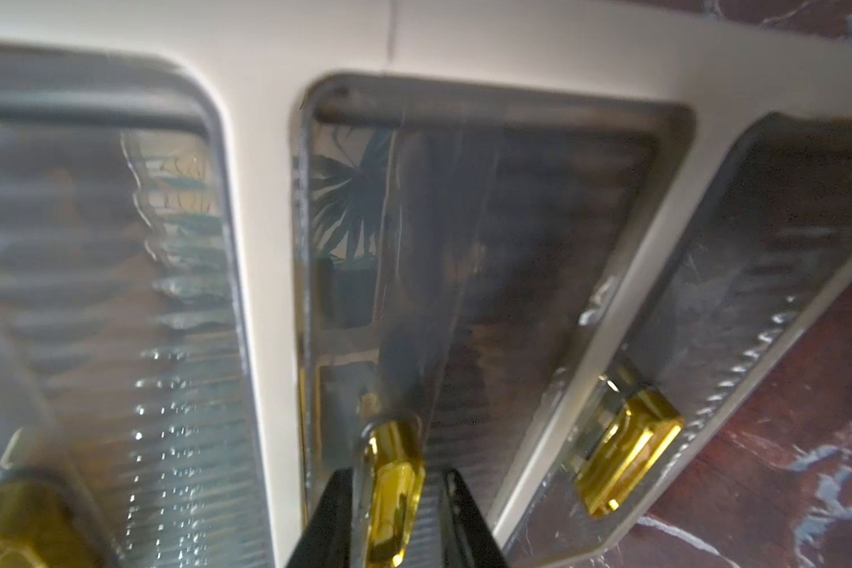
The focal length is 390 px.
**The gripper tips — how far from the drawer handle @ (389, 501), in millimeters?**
8

